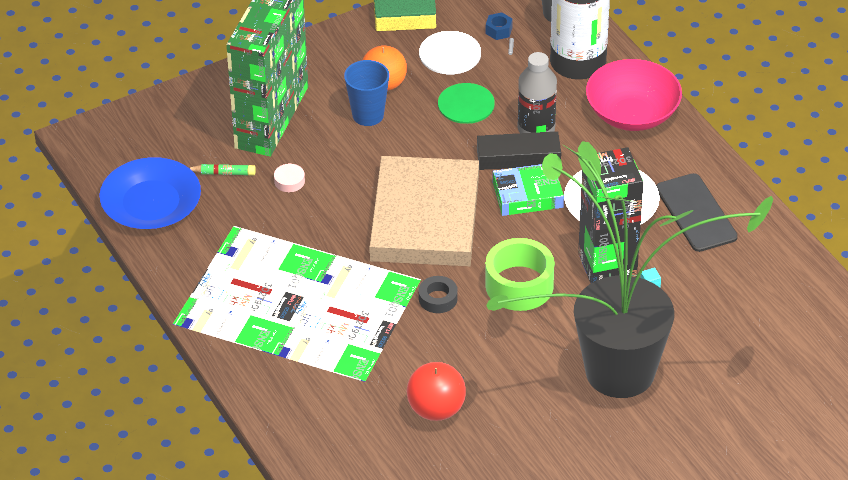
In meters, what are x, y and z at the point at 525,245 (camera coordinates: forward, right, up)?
(3.983, 0.146, -0.008)

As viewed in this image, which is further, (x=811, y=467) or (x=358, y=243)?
(x=358, y=243)

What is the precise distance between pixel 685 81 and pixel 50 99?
48.21 inches

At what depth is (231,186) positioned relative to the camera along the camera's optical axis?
413.6 cm

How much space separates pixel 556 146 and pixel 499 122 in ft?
0.40

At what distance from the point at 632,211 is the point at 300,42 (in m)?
0.62

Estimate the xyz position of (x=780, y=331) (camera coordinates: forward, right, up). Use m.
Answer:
(3.925, 0.505, -0.130)

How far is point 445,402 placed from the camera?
376.7cm

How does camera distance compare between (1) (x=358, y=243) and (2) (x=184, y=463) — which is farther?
(2) (x=184, y=463)

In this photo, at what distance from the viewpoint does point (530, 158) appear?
4.14 metres

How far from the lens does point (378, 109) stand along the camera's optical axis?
4201mm

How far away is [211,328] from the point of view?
12.919 ft

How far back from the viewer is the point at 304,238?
4060 mm

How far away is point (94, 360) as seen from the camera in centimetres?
486.4

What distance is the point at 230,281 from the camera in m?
4.00

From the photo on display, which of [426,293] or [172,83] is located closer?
[426,293]

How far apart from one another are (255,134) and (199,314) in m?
0.34
